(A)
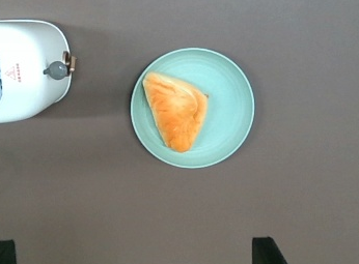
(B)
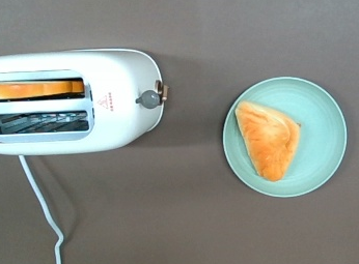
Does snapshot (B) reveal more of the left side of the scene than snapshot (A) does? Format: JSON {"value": "yes"}
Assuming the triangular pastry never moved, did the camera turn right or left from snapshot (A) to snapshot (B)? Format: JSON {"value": "left"}
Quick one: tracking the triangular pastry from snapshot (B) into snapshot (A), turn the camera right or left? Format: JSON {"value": "left"}
